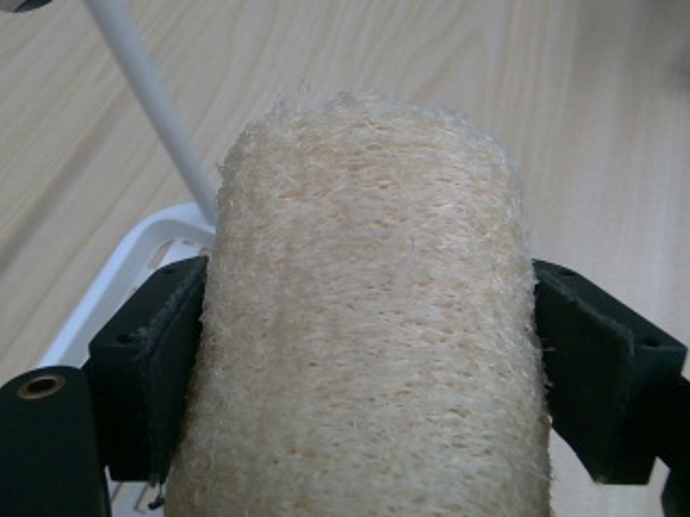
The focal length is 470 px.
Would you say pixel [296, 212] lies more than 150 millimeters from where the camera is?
no
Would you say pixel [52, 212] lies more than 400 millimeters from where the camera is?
no
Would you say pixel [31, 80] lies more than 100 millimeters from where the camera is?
yes
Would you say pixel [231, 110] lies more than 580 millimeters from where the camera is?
no
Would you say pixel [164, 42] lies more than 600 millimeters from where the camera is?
no
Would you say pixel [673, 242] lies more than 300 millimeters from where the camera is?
no
